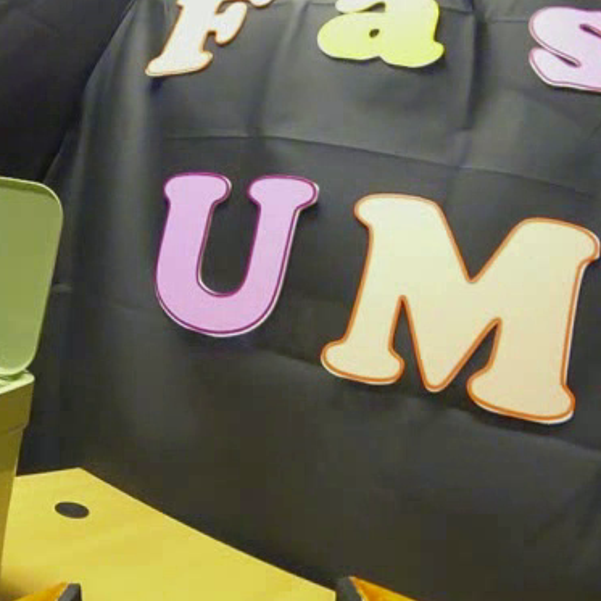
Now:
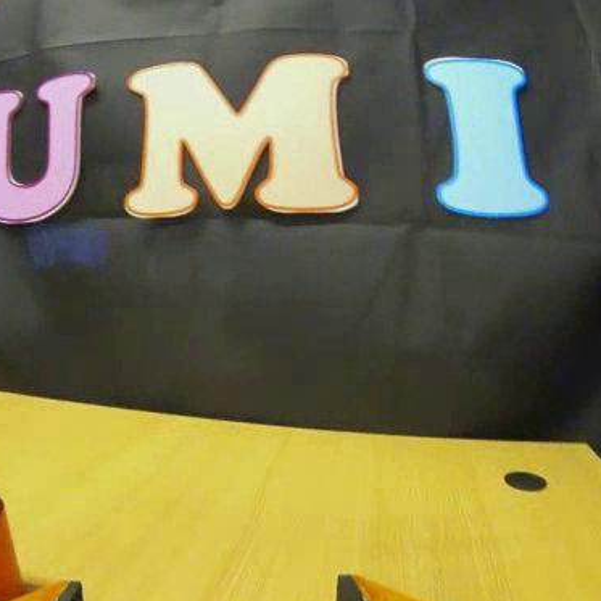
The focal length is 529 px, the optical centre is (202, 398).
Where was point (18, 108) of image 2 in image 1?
[224, 200]
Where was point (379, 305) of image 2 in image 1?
[555, 528]
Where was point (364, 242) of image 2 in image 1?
[563, 460]
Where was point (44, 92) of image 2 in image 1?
[257, 190]
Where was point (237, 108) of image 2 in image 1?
[471, 274]
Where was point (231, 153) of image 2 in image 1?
[453, 328]
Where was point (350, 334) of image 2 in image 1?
[516, 551]
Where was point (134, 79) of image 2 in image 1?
[362, 205]
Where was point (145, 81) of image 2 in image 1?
[374, 211]
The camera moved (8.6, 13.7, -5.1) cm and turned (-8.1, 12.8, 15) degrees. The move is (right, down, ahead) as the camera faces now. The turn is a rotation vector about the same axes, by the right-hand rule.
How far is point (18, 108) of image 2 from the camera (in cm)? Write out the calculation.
In image 1: (224, 200)
Lens distortion: too large to triangulate
Depth by eye ≈ 76.0 cm
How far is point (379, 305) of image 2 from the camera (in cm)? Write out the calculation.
In image 1: (555, 528)
Lens distortion: too large to triangulate
Depth by eye ≈ 65.7 cm
